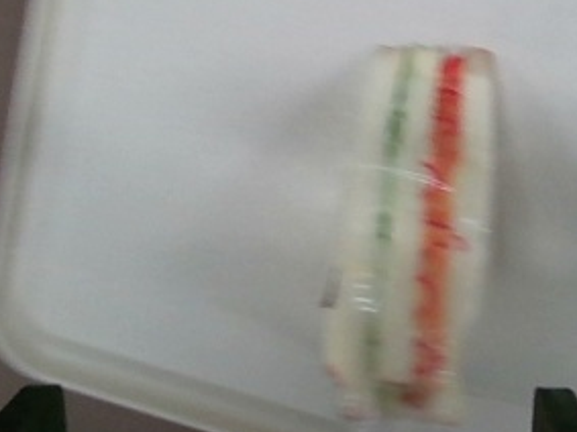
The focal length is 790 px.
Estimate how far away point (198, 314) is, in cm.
36.9
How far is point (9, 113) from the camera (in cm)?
35.3
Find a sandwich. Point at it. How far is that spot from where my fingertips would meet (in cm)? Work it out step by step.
Where the fingertips would meet: pixel (305, 398), depth ≈ 16.3 cm
Sandwich: pixel (414, 237), depth ≈ 29.5 cm
Ahead = object depth − fingertip depth = 29.5 − 16.3 = 13.2 cm
Right of the fingertips ≈ 3.1 cm
Down from the fingertips ≈ -1.8 cm
Distance = √(ahead² + right² + down²) = √(13.2² + 3.1² + (-1.8)²) = 13.7 cm
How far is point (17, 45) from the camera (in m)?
0.345
